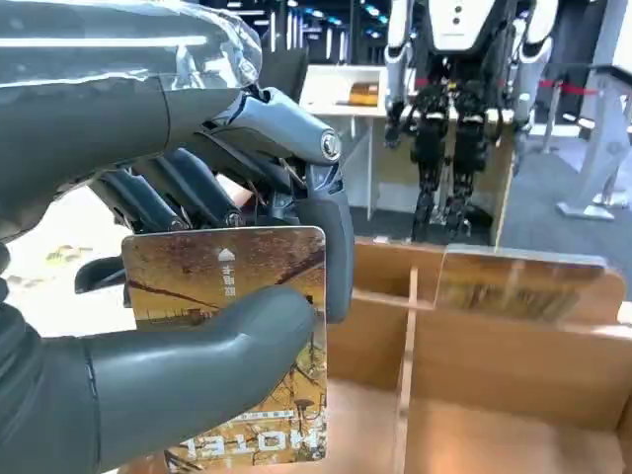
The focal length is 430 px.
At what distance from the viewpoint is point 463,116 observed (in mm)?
1989

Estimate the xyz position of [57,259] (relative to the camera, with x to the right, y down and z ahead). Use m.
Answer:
(-0.319, 0.027, 0.513)

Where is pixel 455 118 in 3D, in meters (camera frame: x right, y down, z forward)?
(0.653, -0.559, 2.044)

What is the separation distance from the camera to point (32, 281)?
0.46 m

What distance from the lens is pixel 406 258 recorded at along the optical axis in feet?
0.71

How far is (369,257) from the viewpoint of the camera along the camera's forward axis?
217 mm

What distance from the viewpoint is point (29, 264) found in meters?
0.49

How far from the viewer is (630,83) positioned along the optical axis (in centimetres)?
279.6

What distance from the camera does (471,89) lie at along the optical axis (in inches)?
76.57

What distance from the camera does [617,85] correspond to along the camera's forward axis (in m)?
2.83

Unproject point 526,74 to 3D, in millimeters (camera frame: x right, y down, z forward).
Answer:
(834, -645, 1736)

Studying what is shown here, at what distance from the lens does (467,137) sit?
7.089 ft
